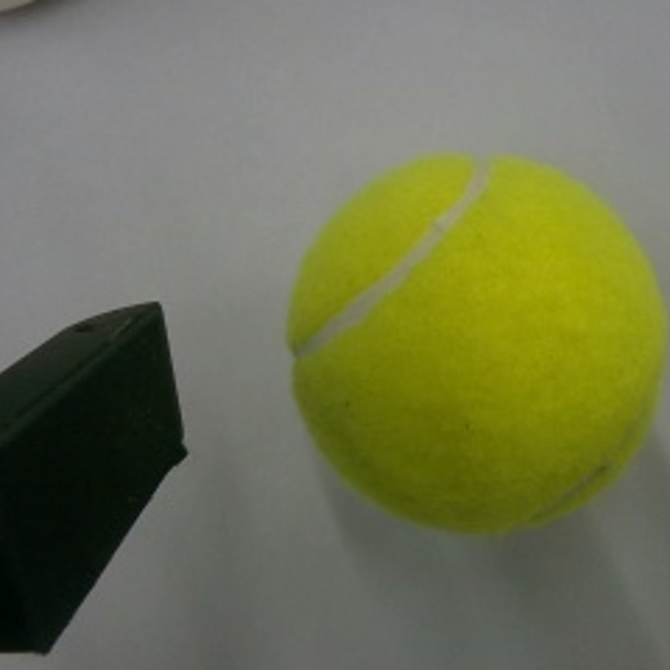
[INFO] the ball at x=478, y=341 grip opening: 0.059 m
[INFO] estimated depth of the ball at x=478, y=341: 0.080 m
